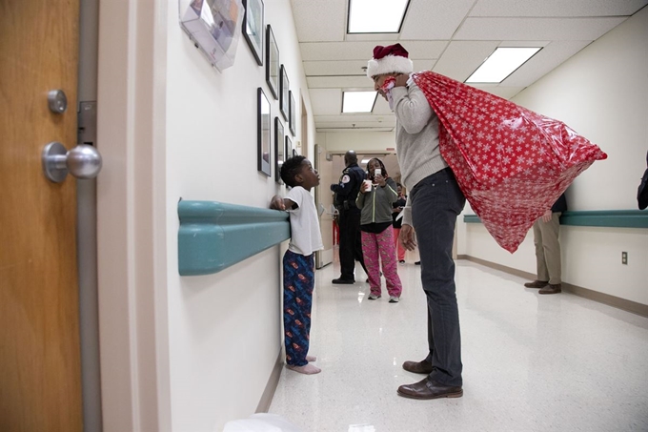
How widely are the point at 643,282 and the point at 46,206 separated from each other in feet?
12.7

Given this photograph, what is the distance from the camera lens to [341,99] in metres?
5.48

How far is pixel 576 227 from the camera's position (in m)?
3.67

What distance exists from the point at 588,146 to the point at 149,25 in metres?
1.43

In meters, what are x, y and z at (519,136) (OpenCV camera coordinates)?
(0.74, -0.30, 1.29)

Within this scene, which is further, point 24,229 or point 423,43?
point 423,43

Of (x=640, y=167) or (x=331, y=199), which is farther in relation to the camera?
(x=331, y=199)

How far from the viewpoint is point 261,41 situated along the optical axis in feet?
4.96

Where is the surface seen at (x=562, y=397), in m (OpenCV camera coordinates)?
(1.03, 0.78, 1.49)

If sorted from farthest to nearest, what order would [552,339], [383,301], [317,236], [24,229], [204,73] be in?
[383,301]
[552,339]
[317,236]
[204,73]
[24,229]

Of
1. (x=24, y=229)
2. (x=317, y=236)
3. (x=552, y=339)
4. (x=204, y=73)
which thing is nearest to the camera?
(x=24, y=229)

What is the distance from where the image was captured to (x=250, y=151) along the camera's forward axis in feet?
4.19

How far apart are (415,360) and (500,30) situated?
128 inches

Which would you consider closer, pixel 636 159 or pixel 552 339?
pixel 552 339

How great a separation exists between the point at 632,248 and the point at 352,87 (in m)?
3.68

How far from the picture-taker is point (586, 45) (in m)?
3.61

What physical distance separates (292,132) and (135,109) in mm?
2174

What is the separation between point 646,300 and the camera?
2785 millimetres

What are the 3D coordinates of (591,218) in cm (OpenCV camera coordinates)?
(263, 3, 338)

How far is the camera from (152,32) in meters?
0.55

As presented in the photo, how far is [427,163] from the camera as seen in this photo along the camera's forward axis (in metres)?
1.50

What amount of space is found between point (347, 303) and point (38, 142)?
292 centimetres

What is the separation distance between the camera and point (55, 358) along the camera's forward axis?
51 cm
